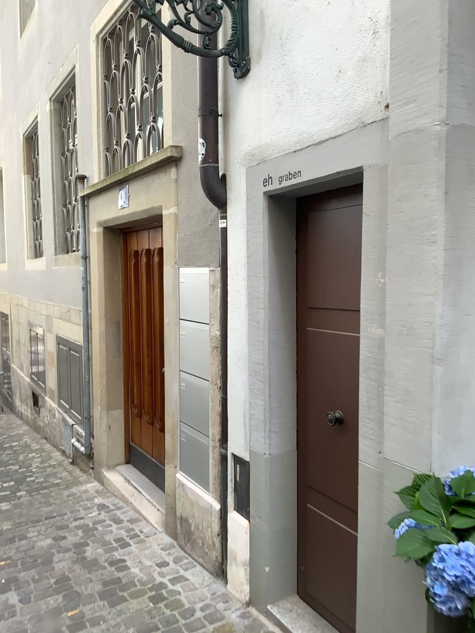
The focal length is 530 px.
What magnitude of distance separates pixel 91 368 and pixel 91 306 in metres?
0.56

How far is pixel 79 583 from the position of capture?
295cm

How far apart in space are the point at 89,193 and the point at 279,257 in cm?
287

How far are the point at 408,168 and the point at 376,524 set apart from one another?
1.19 meters

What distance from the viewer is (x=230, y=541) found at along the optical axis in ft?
8.98

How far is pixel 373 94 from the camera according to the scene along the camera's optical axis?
5.74ft

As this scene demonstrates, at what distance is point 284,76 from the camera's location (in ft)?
7.09

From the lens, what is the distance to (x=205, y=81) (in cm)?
252

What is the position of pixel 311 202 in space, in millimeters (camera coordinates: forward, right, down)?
(2385, 330, -504)

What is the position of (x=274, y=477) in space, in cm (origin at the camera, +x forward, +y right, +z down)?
(249, 17, 76)

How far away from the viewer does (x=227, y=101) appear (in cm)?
252

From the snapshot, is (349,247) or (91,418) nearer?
(349,247)

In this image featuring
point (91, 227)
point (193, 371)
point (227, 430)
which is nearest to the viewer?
point (227, 430)

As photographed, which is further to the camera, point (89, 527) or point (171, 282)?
point (89, 527)

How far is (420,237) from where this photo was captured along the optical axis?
5.26 ft

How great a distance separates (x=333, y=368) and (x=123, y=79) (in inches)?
121

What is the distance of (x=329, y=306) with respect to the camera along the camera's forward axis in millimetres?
2268

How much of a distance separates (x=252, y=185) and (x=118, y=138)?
221cm

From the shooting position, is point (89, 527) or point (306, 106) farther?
point (89, 527)

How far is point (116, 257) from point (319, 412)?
272cm

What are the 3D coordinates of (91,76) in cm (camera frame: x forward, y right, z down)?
(474, -131, -213)

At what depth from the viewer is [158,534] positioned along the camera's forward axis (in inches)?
138

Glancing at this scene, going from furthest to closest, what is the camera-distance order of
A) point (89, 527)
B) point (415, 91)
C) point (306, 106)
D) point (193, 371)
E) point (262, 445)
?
point (89, 527), point (193, 371), point (262, 445), point (306, 106), point (415, 91)
